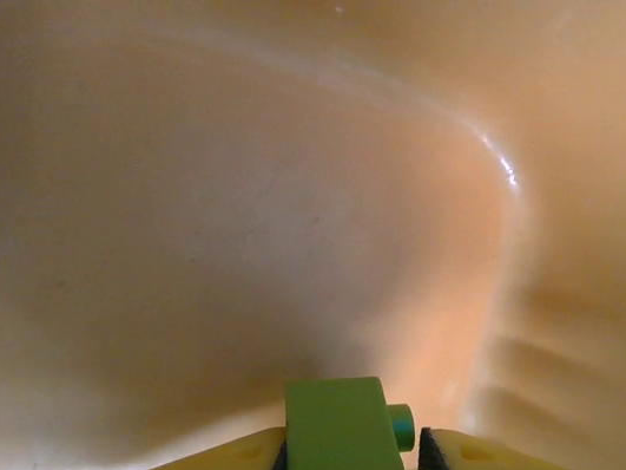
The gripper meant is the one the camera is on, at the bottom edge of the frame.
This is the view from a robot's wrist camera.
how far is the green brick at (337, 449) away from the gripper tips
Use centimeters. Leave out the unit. 1.5
